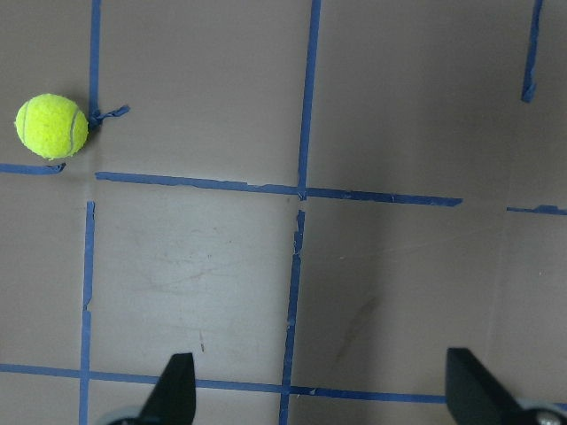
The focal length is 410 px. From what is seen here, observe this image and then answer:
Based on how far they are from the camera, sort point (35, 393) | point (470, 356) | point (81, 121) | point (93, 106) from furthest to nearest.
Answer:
point (35, 393) → point (93, 106) → point (81, 121) → point (470, 356)

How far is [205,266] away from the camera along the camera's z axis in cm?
47.9

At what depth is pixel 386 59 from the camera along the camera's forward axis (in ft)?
1.50

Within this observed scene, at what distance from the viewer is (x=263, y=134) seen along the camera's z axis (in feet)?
1.52

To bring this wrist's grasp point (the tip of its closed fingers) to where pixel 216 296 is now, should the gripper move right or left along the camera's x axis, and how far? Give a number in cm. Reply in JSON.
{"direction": "left", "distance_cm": 9.5}

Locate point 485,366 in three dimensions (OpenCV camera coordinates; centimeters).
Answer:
(24.0, 18.7, 49.3)

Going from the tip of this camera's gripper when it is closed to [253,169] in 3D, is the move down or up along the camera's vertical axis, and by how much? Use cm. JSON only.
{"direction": "up", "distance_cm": 10.7}

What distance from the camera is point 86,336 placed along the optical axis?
0.49 metres

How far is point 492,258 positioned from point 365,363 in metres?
0.20

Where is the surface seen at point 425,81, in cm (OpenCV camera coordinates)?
(15.5, -14.6, 45.9)

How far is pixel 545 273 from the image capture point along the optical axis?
482 mm

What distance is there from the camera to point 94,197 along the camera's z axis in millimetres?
470

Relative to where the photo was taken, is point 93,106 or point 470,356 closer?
point 470,356

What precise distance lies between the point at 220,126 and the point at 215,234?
12.4cm

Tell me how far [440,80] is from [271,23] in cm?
19.9

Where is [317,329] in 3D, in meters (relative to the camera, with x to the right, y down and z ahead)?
(0.036, 0.141, 0.488)

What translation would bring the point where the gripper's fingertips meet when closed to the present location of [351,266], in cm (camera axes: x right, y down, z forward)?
(6.3, 0.5, 32.0)

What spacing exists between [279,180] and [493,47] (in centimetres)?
28.1

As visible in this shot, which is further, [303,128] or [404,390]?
[404,390]

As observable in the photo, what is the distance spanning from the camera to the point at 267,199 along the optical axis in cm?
47.2

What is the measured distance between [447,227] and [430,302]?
9.2cm

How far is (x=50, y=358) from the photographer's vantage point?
0.49 metres

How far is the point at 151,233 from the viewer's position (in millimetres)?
475

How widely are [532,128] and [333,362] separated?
0.35 metres

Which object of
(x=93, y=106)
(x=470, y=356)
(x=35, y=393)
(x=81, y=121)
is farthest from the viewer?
(x=35, y=393)

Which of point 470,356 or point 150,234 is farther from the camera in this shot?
point 150,234

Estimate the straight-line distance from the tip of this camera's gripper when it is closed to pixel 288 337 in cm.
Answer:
34.1
